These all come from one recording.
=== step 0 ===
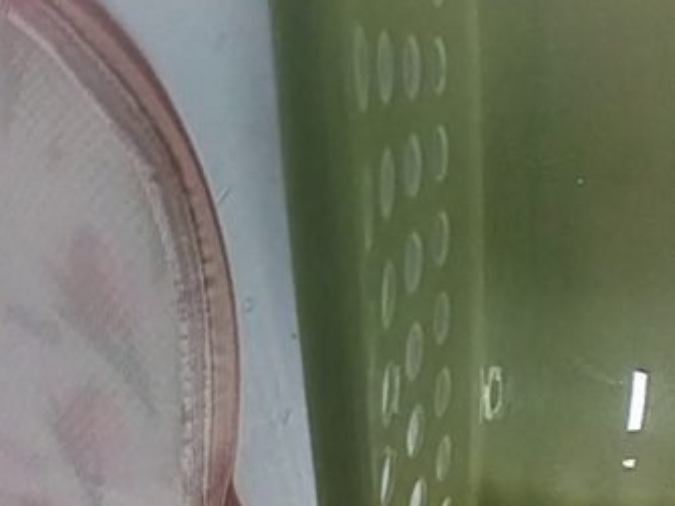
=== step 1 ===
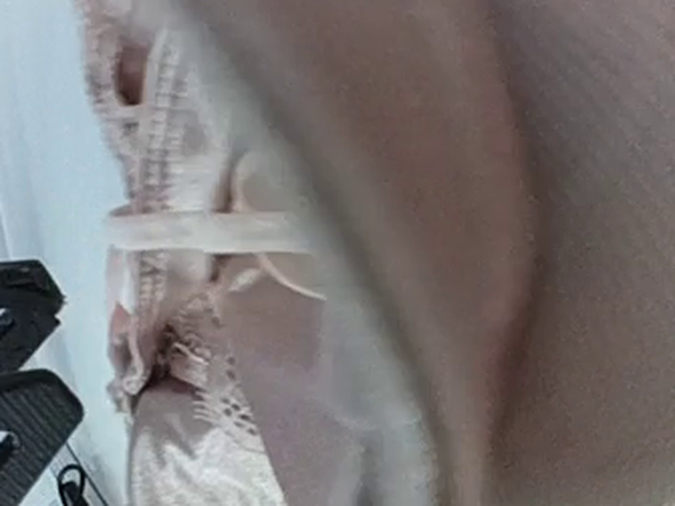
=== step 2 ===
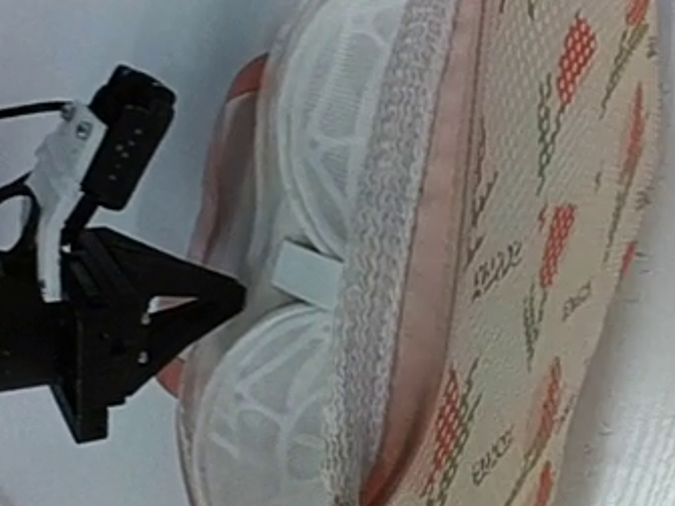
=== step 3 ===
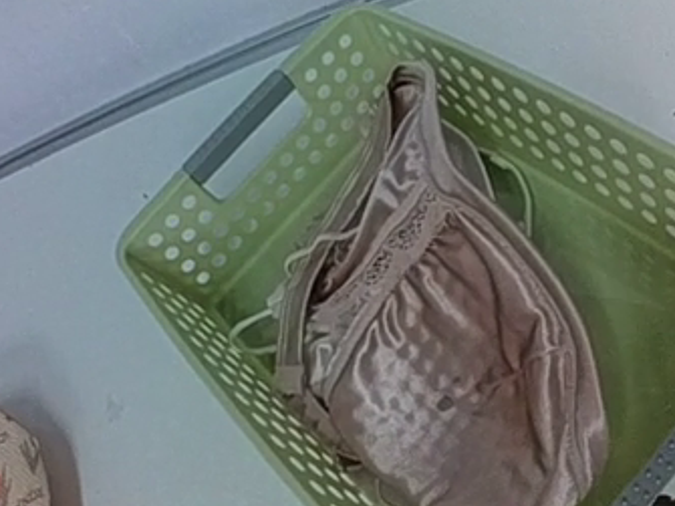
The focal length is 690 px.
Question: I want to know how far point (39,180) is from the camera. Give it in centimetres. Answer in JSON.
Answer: {"answer_cm": 60.9}

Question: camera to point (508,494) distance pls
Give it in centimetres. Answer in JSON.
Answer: {"answer_cm": 24.2}

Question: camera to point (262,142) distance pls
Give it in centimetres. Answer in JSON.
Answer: {"answer_cm": 38.9}

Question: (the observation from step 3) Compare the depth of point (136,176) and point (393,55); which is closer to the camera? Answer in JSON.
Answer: {"answer": "point (393,55)"}

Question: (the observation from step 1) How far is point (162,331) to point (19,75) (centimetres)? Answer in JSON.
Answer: {"answer_cm": 25.4}

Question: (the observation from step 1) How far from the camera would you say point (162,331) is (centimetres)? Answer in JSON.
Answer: {"answer_cm": 13.9}

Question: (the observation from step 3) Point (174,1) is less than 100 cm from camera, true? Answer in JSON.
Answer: {"answer": true}

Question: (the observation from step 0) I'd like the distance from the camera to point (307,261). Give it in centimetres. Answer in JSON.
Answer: {"answer_cm": 6.8}

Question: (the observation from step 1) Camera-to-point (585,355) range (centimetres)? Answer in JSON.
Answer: {"answer_cm": 7.6}

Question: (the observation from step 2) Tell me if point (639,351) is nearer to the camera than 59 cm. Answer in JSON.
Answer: {"answer": true}

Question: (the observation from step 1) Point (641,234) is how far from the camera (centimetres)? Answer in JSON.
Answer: {"answer_cm": 7.1}

